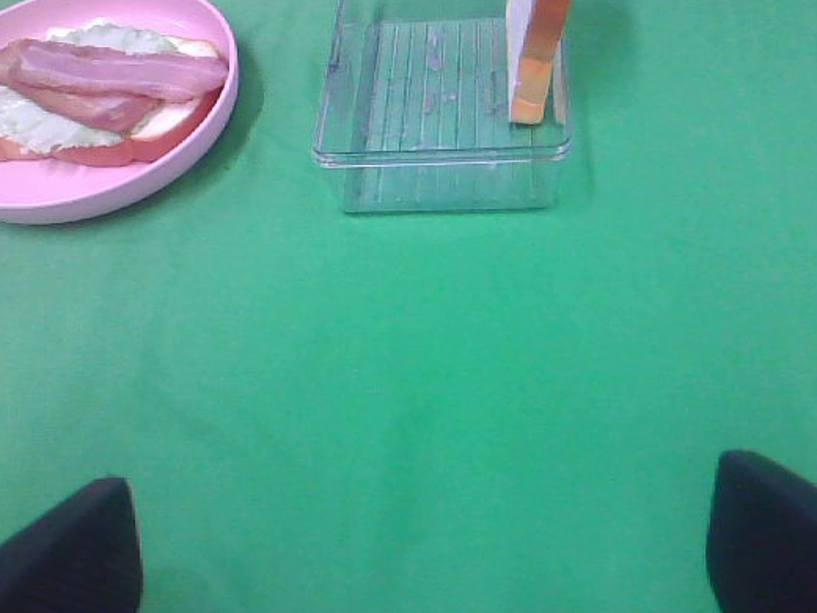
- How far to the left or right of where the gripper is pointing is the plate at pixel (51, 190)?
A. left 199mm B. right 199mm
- A. left 199mm
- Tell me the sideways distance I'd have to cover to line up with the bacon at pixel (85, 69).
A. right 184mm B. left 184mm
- B. left 184mm
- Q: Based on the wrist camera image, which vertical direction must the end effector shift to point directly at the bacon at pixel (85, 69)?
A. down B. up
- B. up
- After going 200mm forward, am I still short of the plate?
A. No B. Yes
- B. Yes
